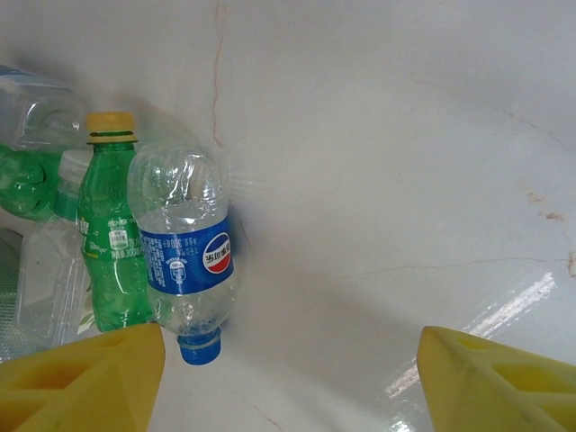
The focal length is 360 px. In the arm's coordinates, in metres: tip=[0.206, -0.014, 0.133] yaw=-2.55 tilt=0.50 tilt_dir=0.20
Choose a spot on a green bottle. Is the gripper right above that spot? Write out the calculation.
Green bottle: at (109, 229)
Spot straight below the gripper: (390, 222)
Gap right in the picture ~ -0.167 m
Gap up in the picture ~ -0.013 m
Picture right, in the arm's axes = (cos(yaw), sin(yaw)) = (cos(-2.55), sin(-2.55)) = (-0.830, -0.558)
Picture up, in the arm's axes = (-sin(yaw), cos(yaw)) = (0.558, -0.830)
Move = gap right * picture right + gap up * picture up = -0.167 * (-0.830, -0.558) + (-0.013) * (0.558, -0.830) = (0.131, 0.104) m
Target = tip + move = (0.206, -0.014) + (0.131, 0.104) = (0.337, 0.090) m
Distance to move = sqrt(0.131**2 + 0.104**2) = 0.167 m
Lined up (within 0.02 m)? 0.167 >= 0.02, so no
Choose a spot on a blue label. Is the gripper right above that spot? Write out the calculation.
Blue label: at (189, 263)
Spot straight below the gripper: (390, 222)
Gap right in the picture ~ -0.105 m
Gap up in the picture ~ -0.027 m
Picture right, in the arm's axes = (cos(yaw), sin(yaw)) = (cos(-2.55), sin(-2.55)) = (-0.830, -0.558)
Picture up, in the arm's axes = (-sin(yaw), cos(yaw)) = (0.558, -0.830)
Move = gap right * picture right + gap up * picture up = -0.105 * (-0.830, -0.558) + (-0.027) * (0.558, -0.830) = (0.072, 0.081) m
Target = tip + move = (0.206, -0.014) + (0.072, 0.081) = (0.278, 0.067) m
Distance to move = sqrt(0.072**2 + 0.081**2) = 0.108 m
Lined up (within 0.02 m)? 0.108 >= 0.02, so no
